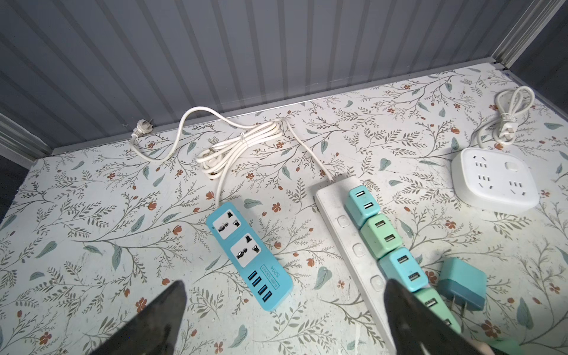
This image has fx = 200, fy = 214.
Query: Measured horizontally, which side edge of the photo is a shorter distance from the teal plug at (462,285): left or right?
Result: Right
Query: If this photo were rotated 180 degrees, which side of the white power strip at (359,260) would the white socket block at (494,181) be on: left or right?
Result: Left
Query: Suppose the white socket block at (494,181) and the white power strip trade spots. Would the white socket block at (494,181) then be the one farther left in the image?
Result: Yes
